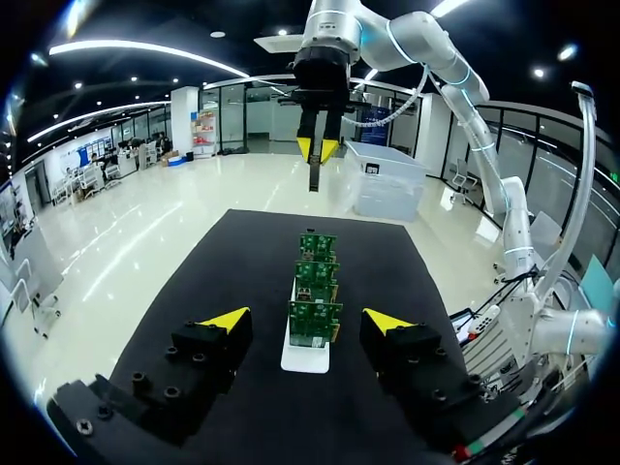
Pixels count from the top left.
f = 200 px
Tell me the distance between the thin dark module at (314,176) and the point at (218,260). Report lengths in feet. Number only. 1.2
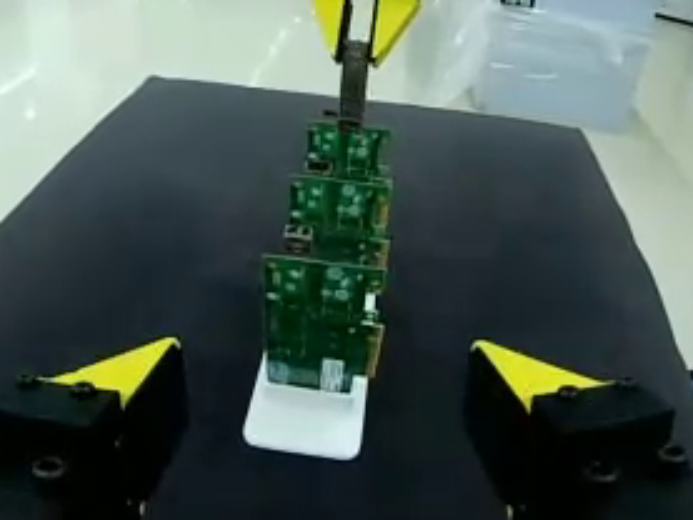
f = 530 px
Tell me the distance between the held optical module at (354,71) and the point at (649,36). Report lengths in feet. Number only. 8.0
